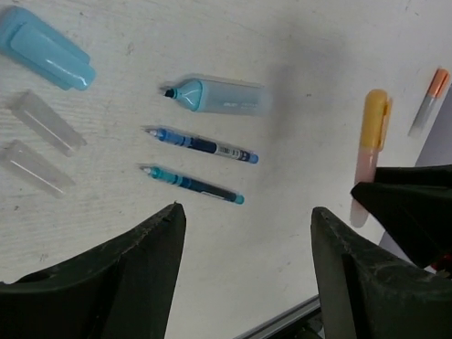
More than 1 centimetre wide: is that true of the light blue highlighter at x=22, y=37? yes
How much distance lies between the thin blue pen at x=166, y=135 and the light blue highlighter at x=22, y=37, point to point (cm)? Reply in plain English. A string stretched from the thin blue pen at x=166, y=135 to the light blue highlighter at x=22, y=37 would measure 11 centimetres.
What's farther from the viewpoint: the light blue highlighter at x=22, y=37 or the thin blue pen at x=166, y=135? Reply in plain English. For the light blue highlighter at x=22, y=37 versus the thin blue pen at x=166, y=135, the deeper object is the thin blue pen.
